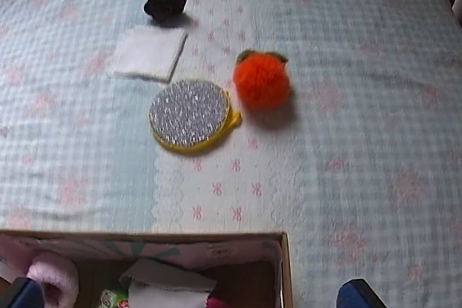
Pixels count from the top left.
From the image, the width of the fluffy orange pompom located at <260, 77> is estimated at 2.7 in.
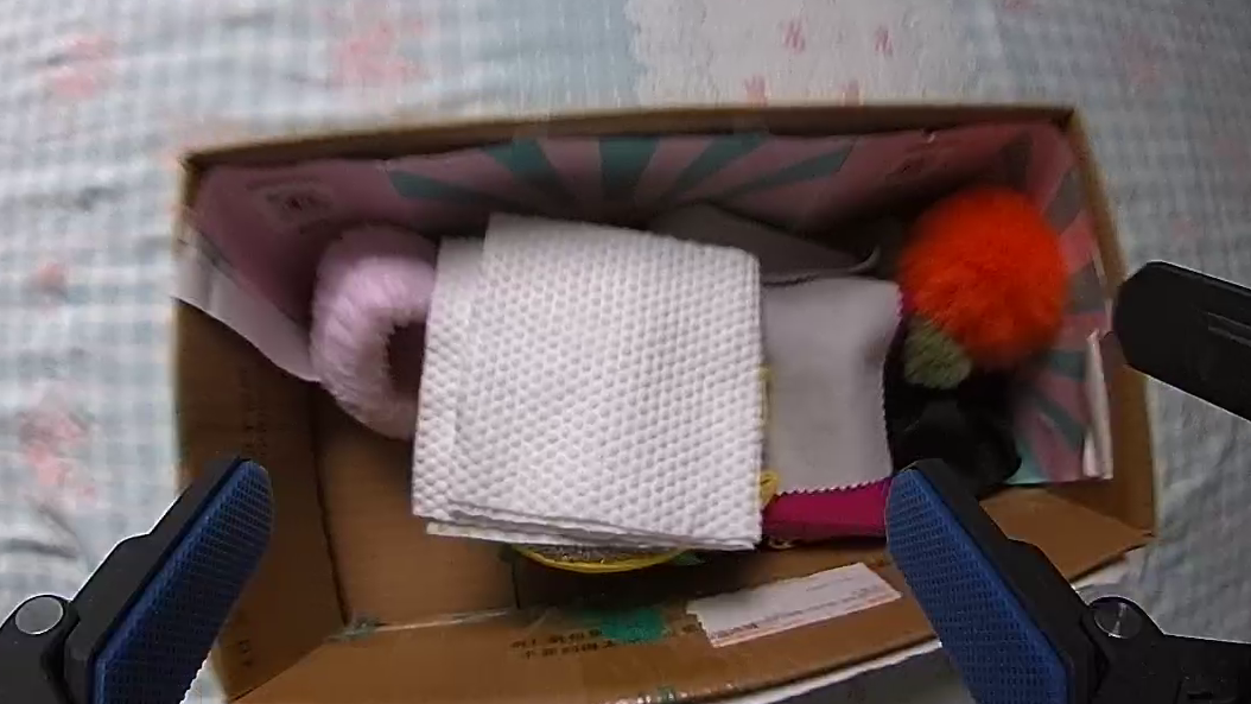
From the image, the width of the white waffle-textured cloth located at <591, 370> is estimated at 4.2 in.
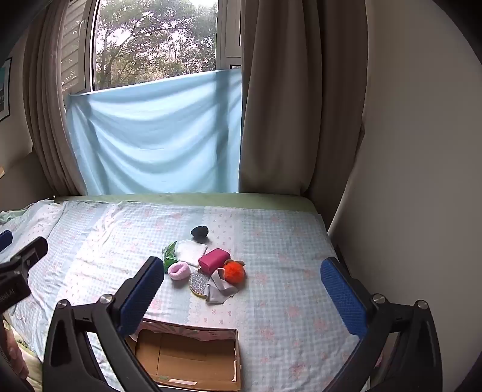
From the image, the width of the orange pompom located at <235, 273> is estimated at 2.6 in.
